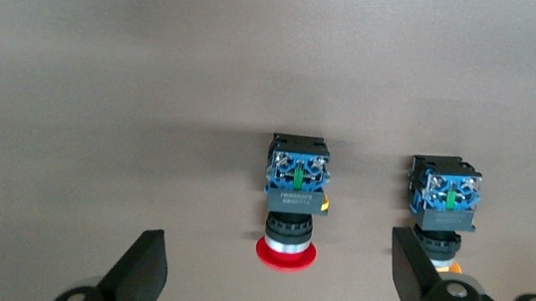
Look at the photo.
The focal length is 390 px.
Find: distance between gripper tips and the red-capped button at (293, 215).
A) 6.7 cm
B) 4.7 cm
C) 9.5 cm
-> A
